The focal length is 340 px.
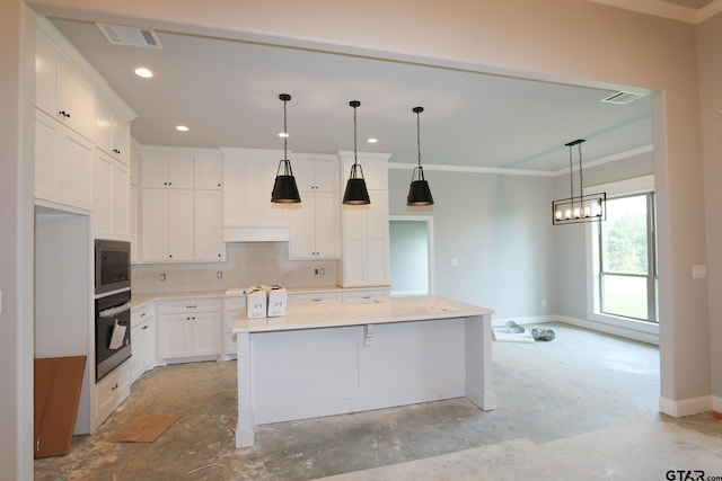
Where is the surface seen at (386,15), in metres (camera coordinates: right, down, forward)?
(0.15, -1.38, 2.07)

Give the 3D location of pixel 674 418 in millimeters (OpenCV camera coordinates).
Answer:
(2468, 1405, 2676)

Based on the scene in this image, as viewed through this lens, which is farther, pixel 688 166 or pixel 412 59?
pixel 688 166

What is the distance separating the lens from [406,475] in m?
2.09

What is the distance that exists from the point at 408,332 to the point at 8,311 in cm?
265

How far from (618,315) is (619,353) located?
1240 millimetres

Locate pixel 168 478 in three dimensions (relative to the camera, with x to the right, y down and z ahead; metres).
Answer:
(-1.23, 1.52, 2.17)

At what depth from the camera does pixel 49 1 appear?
5.52ft

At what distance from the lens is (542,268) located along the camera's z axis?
6.48 metres

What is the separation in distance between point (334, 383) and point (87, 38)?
313 cm

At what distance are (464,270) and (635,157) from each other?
10.0 feet

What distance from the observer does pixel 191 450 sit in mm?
2473

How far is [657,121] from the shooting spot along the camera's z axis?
2.79m

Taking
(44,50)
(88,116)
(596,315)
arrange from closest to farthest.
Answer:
1. (44,50)
2. (88,116)
3. (596,315)

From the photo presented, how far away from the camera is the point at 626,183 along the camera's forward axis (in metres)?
5.16

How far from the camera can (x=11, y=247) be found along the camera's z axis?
1646 millimetres

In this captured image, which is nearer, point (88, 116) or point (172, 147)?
point (88, 116)

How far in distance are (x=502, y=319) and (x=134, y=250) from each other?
5917mm

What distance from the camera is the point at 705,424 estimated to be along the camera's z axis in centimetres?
257

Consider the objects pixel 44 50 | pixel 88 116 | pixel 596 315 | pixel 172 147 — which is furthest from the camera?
pixel 596 315

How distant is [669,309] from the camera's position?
2.72 meters

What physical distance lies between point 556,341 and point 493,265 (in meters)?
1.63

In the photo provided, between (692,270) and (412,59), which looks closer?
(412,59)
